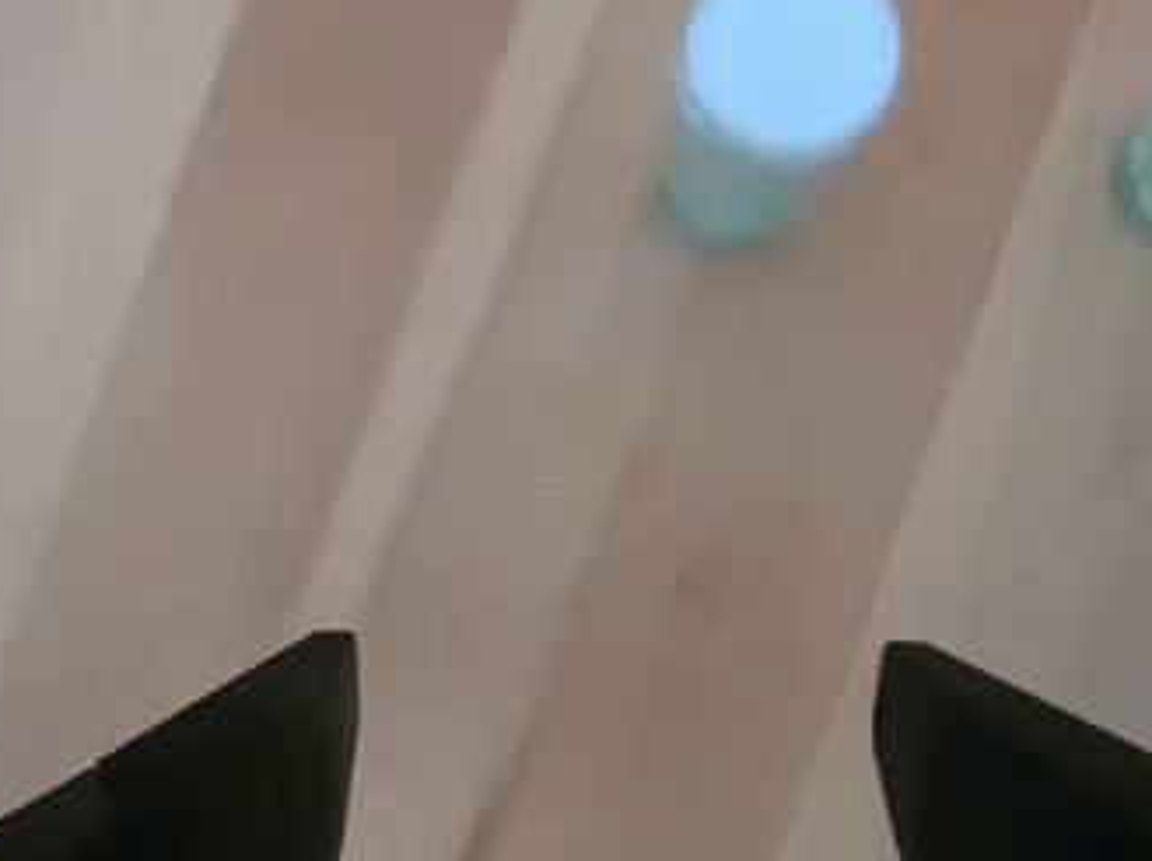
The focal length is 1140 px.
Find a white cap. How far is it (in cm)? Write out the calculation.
Location: (793, 61)
Endpoints: (684, 52), (898, 52)
Apparent size = 898 - 684 = 214 px
Physical size ≈ 2.5 cm
Depth = focal length × physical size / apparent size = 1140 × 2.5 / 214 = 13.3 cm
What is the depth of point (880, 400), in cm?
19.2
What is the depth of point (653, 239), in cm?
19.3
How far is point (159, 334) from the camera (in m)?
0.193
